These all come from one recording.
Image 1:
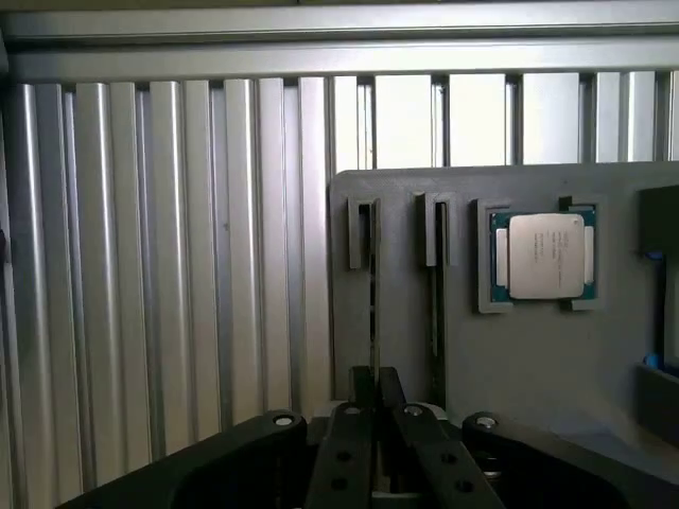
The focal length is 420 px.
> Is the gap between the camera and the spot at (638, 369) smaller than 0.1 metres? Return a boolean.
false
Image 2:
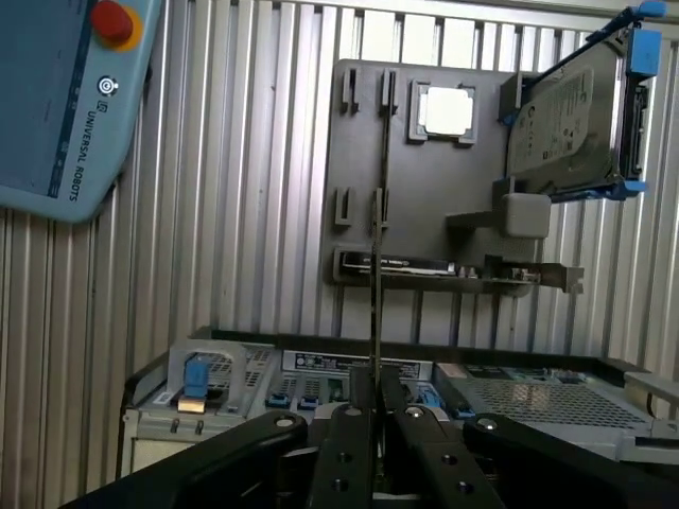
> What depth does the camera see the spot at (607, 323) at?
That's 0.428 metres.
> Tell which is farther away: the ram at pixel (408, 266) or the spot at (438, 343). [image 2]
The spot at (438, 343).
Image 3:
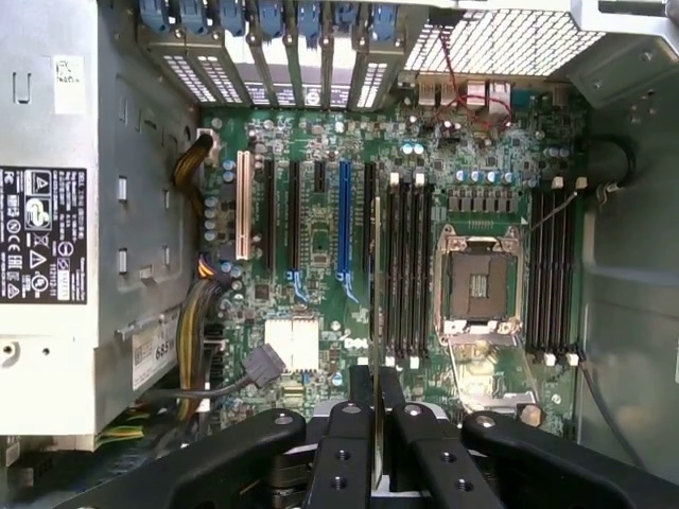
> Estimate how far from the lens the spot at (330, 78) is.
I'd estimate 0.282 metres.
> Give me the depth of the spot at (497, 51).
Somewhere near 0.275 metres.
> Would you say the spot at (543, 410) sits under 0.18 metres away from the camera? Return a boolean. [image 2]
false
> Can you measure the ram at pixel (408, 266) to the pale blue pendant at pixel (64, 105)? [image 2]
About 0.326 metres, straight-line.
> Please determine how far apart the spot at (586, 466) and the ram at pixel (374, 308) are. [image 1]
Around 0.143 metres, point to point.
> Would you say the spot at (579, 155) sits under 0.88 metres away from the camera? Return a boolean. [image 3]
true
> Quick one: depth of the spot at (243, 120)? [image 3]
0.344 metres or so.
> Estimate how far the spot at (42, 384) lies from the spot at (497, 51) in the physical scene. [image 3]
Around 0.328 metres, point to point.
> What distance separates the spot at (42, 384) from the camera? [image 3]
0.202 metres or so.
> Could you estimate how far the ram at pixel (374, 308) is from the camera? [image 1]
Depth: 0.220 metres.
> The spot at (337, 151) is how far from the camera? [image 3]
That's 0.348 metres.
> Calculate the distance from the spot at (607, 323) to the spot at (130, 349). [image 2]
Looks like 0.481 metres.
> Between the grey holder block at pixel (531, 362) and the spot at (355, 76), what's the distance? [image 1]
Around 0.179 metres, point to point.
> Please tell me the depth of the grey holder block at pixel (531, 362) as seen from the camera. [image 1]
Somewhere near 0.220 metres.
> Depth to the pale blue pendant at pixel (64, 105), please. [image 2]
Estimated at 0.357 metres.
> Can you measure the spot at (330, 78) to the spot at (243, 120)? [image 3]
Best guess: 0.096 metres.
